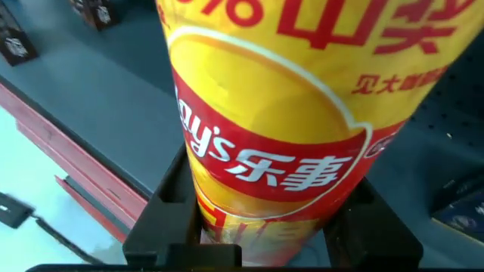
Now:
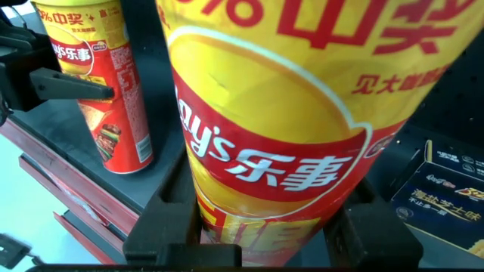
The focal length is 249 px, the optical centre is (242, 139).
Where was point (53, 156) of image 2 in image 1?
[52, 130]
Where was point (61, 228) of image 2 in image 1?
[63, 191]
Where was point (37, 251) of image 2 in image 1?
[40, 212]
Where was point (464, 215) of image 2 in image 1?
out of view
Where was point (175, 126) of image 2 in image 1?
hidden
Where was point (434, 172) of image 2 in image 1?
out of view
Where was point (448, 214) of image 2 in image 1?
out of view
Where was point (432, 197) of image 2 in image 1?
out of view
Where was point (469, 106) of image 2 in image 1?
out of view
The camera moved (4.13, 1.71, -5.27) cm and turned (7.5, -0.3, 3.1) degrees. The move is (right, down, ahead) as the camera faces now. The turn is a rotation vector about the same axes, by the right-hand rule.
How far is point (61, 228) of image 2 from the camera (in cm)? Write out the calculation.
In image 1: (63, 191)
Lens distortion: small
Without the rotation = (63, 191) rotated by (-7.5, 0.3, -3.1) degrees = (62, 236)
Disparity in y = 236 − 228 = 8 px, too small to triangulate
Estimated depth ≈ 118.8 cm
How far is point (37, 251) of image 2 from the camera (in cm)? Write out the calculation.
In image 1: (40, 212)
Lens distortion: small
Without the rotation = (40, 212) rotated by (-7.5, 0.3, -3.1) degrees = (37, 260)
Disparity in y = 260 − 251 = 9 px, too small to triangulate
Estimated depth ≈ 113.2 cm
